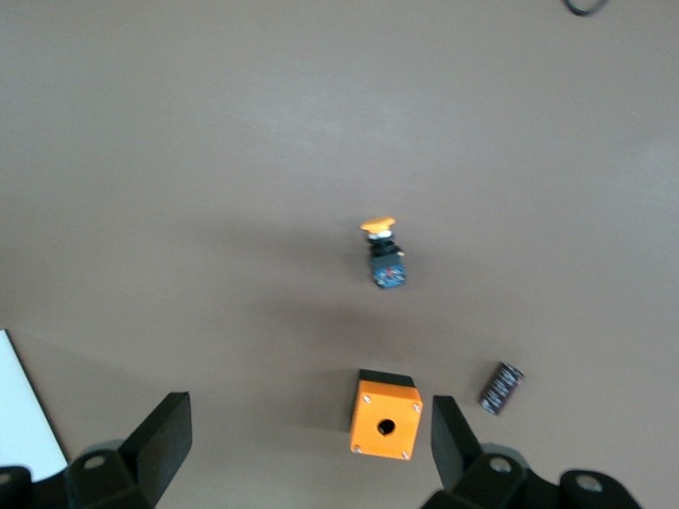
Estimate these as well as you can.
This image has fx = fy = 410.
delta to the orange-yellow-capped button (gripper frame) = 64 millimeters to the right / 155 millimeters down / 293 millimeters forward.
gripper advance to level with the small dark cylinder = 330 millimeters.
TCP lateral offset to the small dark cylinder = 214 millimeters to the right.
